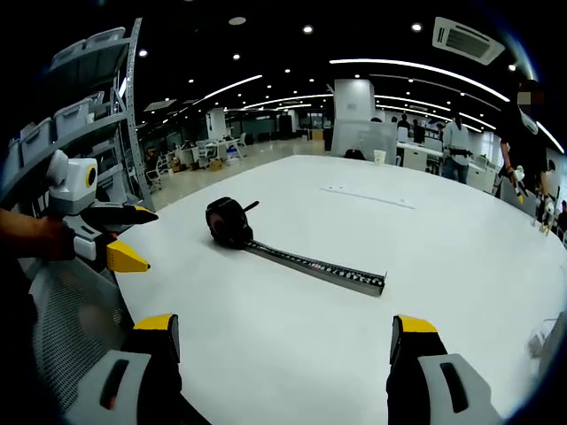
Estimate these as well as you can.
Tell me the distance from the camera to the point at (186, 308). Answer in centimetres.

Around 21.6 centimetres

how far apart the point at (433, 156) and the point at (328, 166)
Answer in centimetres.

Around 276.0 centimetres

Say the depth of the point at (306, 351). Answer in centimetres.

Around 16.4 centimetres

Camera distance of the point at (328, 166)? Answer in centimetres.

Around 84.5 centimetres

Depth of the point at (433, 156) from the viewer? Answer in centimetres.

Around 222.5 centimetres

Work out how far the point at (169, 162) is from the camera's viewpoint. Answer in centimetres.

Around 458.6 centimetres

